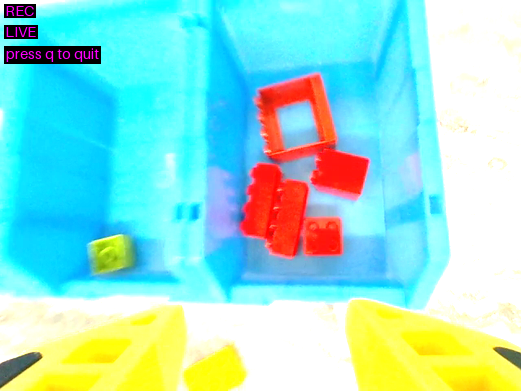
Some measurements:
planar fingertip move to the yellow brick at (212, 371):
Left by 2 inches and down by 7 inches
